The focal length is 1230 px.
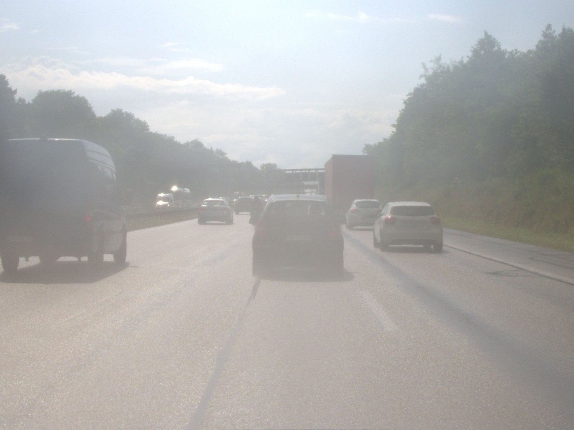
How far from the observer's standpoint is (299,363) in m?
11.1

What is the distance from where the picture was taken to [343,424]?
8156mm

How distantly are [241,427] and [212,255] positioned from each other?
2292 centimetres

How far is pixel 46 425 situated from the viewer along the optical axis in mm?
8119

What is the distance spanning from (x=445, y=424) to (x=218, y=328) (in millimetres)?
6116

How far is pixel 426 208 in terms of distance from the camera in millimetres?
34126

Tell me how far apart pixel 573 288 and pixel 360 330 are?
24.6ft

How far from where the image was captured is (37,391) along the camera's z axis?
30.8 feet

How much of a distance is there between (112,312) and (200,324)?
185cm

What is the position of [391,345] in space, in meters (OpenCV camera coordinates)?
(1.06, 1.32, 12.51)

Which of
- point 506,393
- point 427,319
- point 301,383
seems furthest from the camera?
point 427,319

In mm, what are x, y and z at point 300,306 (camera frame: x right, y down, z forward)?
(177, 1242, 16778)

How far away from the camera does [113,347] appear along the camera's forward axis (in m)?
12.3

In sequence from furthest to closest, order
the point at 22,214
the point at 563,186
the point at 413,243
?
the point at 563,186 > the point at 413,243 > the point at 22,214

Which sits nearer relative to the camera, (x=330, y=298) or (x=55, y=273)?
(x=330, y=298)

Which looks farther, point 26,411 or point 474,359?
point 474,359

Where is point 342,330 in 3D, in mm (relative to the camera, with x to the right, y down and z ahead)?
(623, 1289, 13760)

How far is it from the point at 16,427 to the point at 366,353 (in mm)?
4555

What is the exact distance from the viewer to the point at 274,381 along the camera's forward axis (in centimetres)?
1010

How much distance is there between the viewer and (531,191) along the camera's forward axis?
68534 mm

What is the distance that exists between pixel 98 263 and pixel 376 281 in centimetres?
564

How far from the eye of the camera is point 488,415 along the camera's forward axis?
27.9 feet

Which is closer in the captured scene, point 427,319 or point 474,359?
point 474,359
